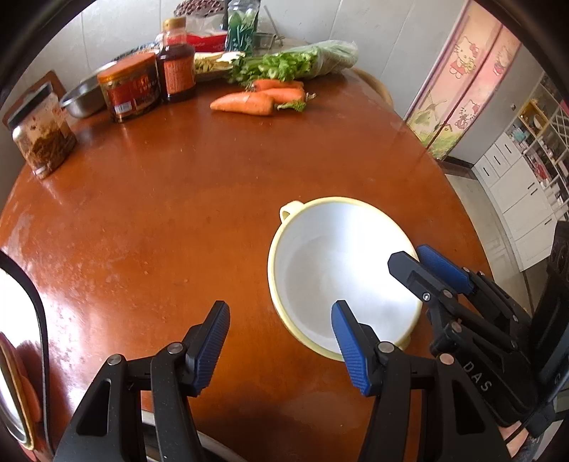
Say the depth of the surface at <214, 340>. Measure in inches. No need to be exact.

4 in

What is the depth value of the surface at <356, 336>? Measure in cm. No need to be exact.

8 cm

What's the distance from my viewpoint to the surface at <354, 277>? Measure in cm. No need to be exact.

17 cm

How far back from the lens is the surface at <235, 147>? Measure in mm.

230 mm

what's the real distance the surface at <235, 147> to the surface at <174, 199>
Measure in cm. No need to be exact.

10 cm

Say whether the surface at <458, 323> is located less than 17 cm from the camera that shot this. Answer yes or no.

Yes

